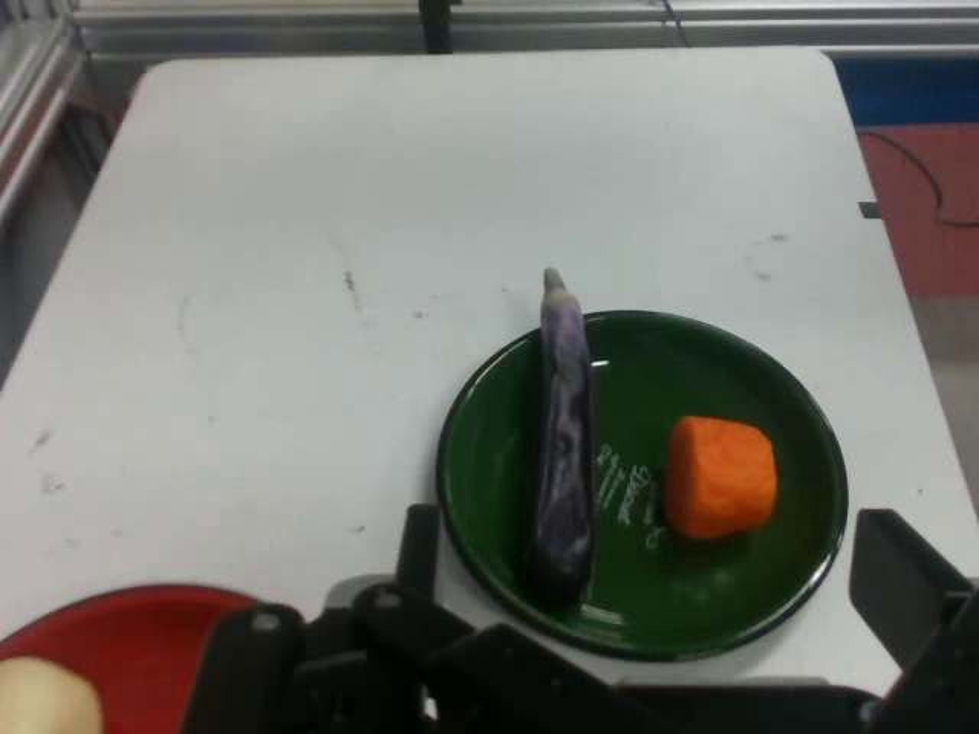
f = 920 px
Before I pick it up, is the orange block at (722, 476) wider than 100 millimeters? No
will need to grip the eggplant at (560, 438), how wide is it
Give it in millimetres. 30 millimeters
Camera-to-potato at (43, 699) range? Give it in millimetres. 414 millimeters
